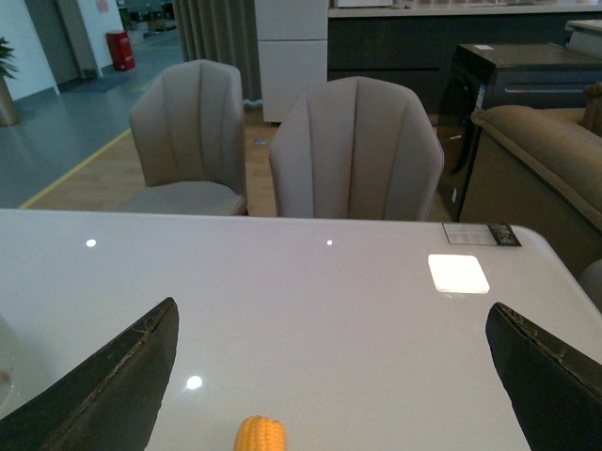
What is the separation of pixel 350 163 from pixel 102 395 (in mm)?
1010

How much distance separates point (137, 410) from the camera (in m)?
0.08

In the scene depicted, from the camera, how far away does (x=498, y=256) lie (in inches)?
28.47

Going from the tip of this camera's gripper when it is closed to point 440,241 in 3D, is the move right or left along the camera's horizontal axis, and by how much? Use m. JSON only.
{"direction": "right", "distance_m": 0.283}

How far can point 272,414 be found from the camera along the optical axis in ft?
1.45

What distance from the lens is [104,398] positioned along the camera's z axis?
0.223ft

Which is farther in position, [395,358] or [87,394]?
[395,358]

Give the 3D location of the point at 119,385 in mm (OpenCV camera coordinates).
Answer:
(-35, 30, 72)

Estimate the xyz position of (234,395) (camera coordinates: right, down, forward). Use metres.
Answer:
(-0.084, 0.207, 0.467)

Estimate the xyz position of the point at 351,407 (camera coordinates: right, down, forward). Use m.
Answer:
(0.061, 0.216, 0.454)

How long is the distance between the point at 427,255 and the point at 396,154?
1.219 feet

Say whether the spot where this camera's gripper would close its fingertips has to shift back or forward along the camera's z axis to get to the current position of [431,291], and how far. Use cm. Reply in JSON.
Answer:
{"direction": "forward", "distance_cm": 53.6}

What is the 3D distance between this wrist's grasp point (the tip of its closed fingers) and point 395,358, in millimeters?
463

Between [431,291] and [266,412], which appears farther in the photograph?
[431,291]

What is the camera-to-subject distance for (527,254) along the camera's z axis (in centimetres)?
72.8

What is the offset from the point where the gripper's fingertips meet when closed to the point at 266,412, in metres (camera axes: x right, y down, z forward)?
(-0.049, 0.196, 0.345)

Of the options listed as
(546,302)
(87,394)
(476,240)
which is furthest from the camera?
(476,240)

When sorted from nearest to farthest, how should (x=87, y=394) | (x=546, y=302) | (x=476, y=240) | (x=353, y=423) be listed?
(x=87, y=394), (x=353, y=423), (x=546, y=302), (x=476, y=240)

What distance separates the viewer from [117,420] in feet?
0.24

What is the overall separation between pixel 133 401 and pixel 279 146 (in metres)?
0.94

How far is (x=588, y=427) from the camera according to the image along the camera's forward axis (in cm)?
6.9

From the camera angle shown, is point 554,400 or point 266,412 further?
point 266,412

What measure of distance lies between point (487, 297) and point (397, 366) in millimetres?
228

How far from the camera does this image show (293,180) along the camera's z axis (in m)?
1.02

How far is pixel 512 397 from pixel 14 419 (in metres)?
0.10

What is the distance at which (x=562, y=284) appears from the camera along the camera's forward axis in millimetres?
649
